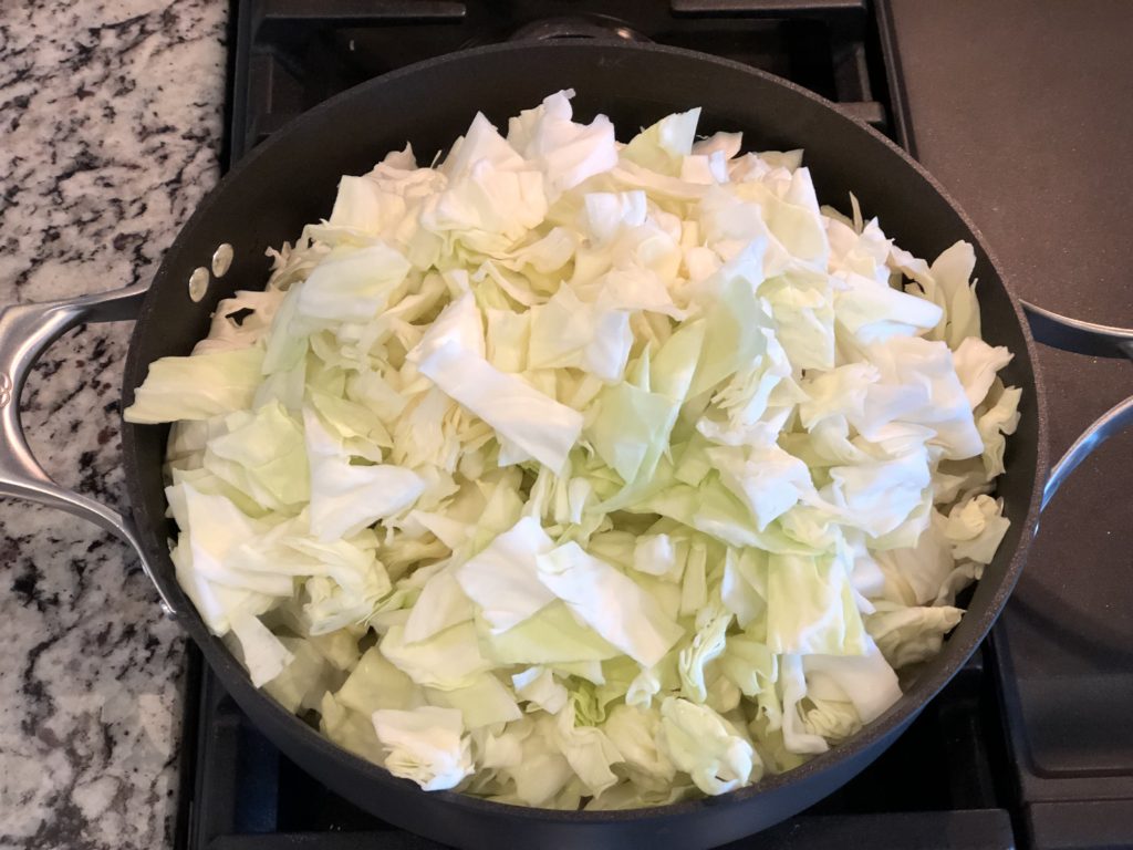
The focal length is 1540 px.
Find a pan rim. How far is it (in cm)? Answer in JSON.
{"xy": [673, 809], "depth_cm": 48.5}
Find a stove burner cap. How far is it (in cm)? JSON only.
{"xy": [578, 30], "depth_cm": 70.8}
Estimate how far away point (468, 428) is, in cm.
52.3
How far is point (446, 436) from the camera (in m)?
0.523
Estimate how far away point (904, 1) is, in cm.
73.5
